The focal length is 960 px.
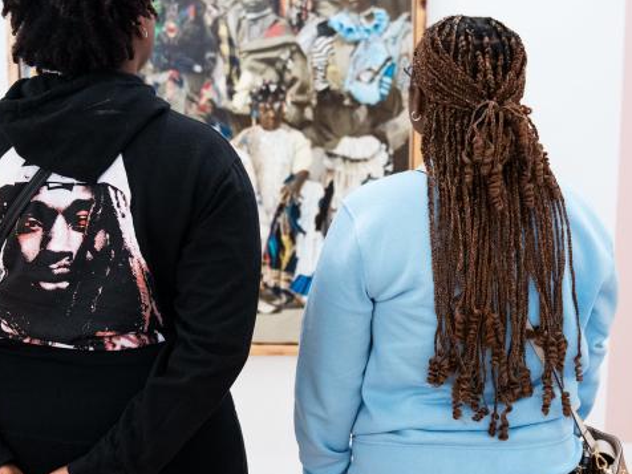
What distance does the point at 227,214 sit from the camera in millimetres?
1442

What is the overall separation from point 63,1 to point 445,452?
3.05 ft

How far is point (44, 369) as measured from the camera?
1513mm

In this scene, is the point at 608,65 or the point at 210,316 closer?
the point at 210,316

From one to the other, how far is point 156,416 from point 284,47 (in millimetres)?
2081

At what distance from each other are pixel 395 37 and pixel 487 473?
80.8 inches

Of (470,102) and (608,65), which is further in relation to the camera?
(608,65)

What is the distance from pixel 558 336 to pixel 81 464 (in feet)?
2.58

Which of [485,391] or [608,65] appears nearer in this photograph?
[485,391]

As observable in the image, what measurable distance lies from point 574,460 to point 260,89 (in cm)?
198

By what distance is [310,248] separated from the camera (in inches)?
136

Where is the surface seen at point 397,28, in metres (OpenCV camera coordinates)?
(0.28, -0.72, 3.32)

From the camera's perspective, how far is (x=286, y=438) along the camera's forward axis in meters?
3.60

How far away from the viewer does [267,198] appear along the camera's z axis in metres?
3.41

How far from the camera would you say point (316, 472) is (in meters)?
1.71

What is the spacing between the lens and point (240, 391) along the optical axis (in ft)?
11.7

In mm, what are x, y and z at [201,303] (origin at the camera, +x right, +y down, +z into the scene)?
(-174, 100, 1452)

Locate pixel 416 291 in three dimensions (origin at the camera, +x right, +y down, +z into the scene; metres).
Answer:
(0.16, 0.09, 1.54)

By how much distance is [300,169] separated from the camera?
134 inches

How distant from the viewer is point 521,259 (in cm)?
157

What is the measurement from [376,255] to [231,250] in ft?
0.78
